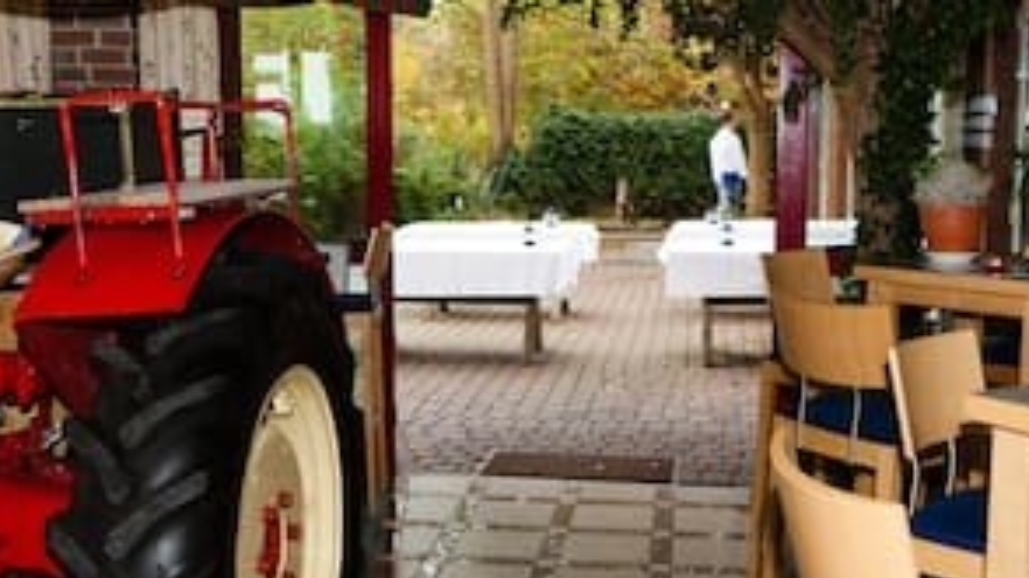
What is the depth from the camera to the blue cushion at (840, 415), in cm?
333.2
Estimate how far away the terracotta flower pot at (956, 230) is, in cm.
394.7
